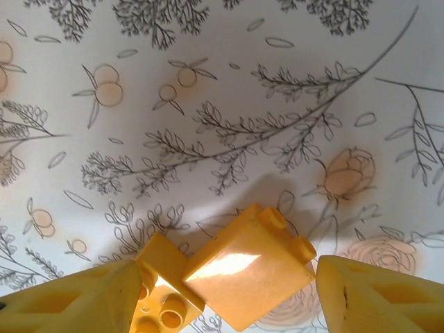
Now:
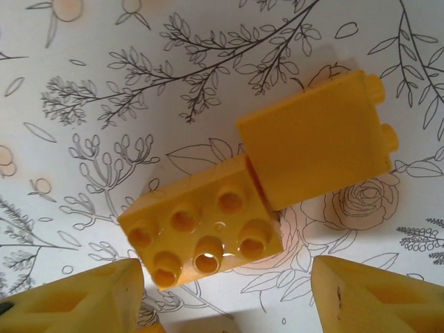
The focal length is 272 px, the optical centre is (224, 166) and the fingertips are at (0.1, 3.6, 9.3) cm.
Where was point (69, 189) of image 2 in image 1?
[103, 250]
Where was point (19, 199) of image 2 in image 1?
[55, 257]
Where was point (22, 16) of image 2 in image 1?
[68, 101]
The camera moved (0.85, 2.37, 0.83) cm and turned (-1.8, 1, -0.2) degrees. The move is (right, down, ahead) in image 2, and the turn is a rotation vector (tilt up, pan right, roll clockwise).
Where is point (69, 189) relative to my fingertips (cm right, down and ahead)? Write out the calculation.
In image 1: (103, 250)
Lens distortion: small
Without the rotation = (103, 250) rotated by (1.8, -1, 0.2) degrees = (98, 241)
Disparity in y = 241 − 189 = 52 px
Pixels from centre = 241 − 166 = 75 px
Depth = (focal length × move down − pixels from centre × move ahead) / disparity = (272 × 2.37 − 75 × 0.83) / 52 = (644.64 − 62.25) / 52 = 582.39 / 52 = 11.2 cm
Right of the camera = (x − centre x) × depth / focal length = (69 − 224) × 11.2 / 272 = -6.4 cm
Down from the camera = (y − centre y) × depth / focal length = (189 − 166) × 11.2 / 272 = 0.9 cm
Offset = (right, down, depth) − fingertips = (-6.4, 0.9, 11.2) − (0.1, 3.6, 9.3) = (-6.5, -2.7, 1.9) cm
Would closing now pinch that exact spot? no
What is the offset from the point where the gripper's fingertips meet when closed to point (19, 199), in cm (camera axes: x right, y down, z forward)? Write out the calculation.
In image 1: (55, 257)
Lens distortion: small
Without the rotation = (55, 257) rotated by (1.8, -1, 0.2) degrees = (50, 248)
Disparity in y = 248 − 199 = 49 px
Pixels from centre = 248 − 166 = 82 px
Depth = (focal length × move down − pixels from centre × move ahead) / disparity = (272 × 2.37 − 82 × 0.83) / 49 = (644.64 − 68.06) / 49 = 576.58 / 49 = 11.8 cm
Right of the camera = (x − centre x) × depth / focal length = (19 − 224) × 11.8 / 272 = -8.9 cm
Down from the camera = (y − centre y) × depth / focal length = (199 − 166) × 11.8 / 272 = 1.4 cm
Offset = (right, down, depth) − fingertips = (-8.9, 1.4, 11.8) − (0.1, 3.6, 9.3) = (-9.0, -2.2, 2.5) cm
Would closing now pinch that exact spot? no
